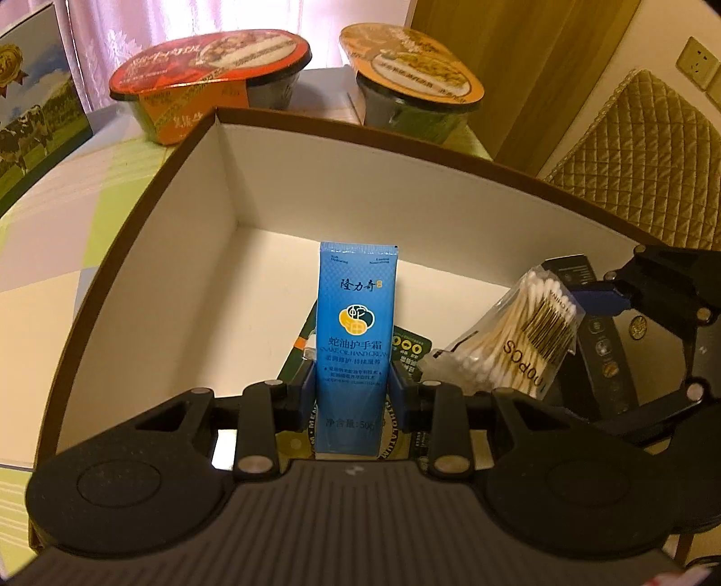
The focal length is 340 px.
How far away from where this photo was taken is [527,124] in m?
0.61

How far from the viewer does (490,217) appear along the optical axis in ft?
0.65

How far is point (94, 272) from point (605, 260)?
16.34 inches

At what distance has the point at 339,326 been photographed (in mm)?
133

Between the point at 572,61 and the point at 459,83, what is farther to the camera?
the point at 572,61

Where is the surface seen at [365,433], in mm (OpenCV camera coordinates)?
(6, 62, 133)

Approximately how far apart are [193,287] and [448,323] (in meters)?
0.18

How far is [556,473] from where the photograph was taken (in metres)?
0.05

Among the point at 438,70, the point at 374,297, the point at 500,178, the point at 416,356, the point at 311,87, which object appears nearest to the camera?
the point at 374,297

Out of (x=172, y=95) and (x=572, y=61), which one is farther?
(x=572, y=61)

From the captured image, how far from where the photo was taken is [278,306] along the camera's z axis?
0.783ft

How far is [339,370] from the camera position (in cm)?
13.3

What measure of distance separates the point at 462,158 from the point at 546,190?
0.06 metres

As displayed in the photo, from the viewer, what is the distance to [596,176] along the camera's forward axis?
1.782ft

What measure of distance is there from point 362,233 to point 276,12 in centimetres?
110.7

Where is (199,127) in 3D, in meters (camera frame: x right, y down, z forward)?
(-0.086, -0.090, 0.159)

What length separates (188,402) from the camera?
0.08 m

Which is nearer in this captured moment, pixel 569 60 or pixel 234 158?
pixel 234 158

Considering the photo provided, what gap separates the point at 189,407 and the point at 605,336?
22.3 centimetres

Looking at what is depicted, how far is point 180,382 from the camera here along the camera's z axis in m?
0.20

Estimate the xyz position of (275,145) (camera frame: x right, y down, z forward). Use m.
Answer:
(-0.045, -0.084, 0.183)

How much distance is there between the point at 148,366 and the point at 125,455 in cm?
11.9

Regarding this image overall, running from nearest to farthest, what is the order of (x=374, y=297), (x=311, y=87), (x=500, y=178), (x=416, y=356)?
1. (x=374, y=297)
2. (x=500, y=178)
3. (x=416, y=356)
4. (x=311, y=87)
